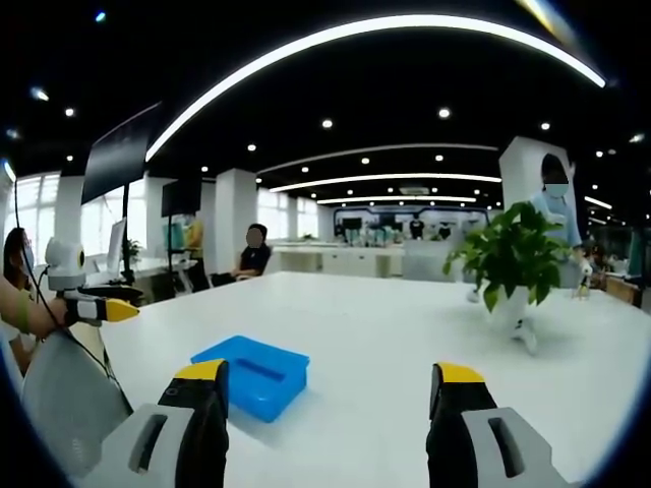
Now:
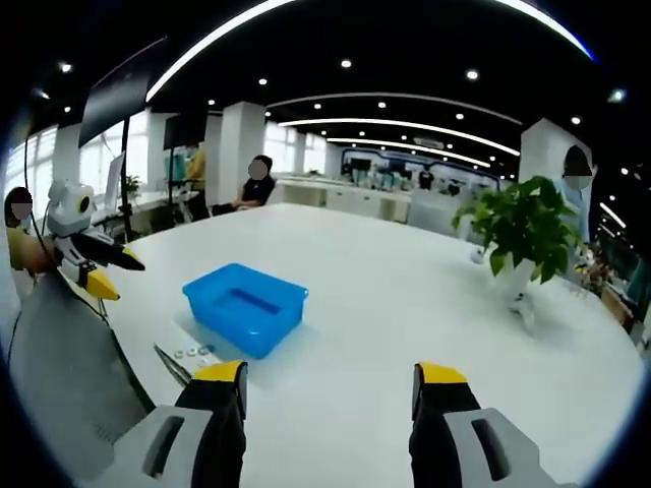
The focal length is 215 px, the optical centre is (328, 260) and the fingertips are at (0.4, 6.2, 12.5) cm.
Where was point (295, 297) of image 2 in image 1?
[298, 364]
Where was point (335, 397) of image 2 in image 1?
[342, 451]
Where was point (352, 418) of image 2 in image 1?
[360, 468]
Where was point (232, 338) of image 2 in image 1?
[241, 404]
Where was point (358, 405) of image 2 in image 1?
[365, 456]
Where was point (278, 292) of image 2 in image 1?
[281, 361]
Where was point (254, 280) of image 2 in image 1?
[258, 350]
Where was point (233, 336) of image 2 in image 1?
[242, 402]
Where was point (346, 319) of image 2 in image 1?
[348, 381]
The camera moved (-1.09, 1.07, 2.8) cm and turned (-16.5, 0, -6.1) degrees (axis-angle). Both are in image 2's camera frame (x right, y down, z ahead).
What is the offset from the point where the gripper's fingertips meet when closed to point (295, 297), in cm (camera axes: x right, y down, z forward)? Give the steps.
In image 1: (298, 364)
Lens distortion: small
With the camera's turn undone = (298, 364) rotated by (16.5, 0, 6.1) degrees = (294, 292)
Disparity in y = 292 - 297 = -5 px, too small to triangulate
Depth by eye: about 32.0 cm
Right of the camera = (x - centre x) * depth / focal length = (295 - 328) * 32.0 / 215 = -4.9 cm
Down from the camera = (y - centre y) * depth / focal length = (297 - 260) * 32.0 / 215 = 5.5 cm
Offset = (right, down, depth) - fingertips = (-4.9, 5.5, 32.0) - (0.4, 6.2, 12.5) = (-5.3, -0.7, 19.5) cm
Between the fingers? no
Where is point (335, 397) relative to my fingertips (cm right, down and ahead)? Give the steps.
In image 1: (342, 451)
Lens distortion: too large to triangulate
Depth by eye: about 21.0 cm
Right of the camera: about 0.8 cm
Down from the camera: about 15.6 cm
Offset = (right, down, depth) - fingertips = (0.8, 15.6, 21.0) - (0.4, 6.2, 12.5) = (0.4, 9.4, 8.5) cm
Between the fingers? no
